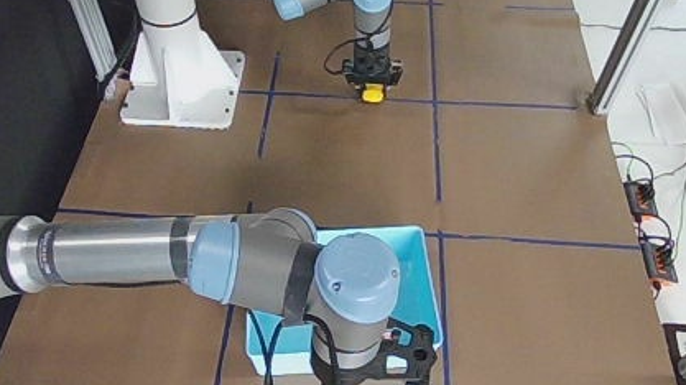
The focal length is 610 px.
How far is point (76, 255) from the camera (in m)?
0.706
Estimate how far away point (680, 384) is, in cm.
106.6
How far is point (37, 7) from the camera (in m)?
1.305
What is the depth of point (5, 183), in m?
1.239
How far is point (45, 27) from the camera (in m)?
1.343
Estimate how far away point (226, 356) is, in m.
1.088
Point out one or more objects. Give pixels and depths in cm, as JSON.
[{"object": "white pedestal column base", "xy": [178, 74], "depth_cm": 137.3}, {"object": "white paper sheet", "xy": [672, 120], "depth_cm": 156.4}]
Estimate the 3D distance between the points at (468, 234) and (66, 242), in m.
0.793
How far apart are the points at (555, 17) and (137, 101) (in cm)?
112.5
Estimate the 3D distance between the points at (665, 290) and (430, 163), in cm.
55.9
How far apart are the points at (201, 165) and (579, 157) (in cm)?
84.6
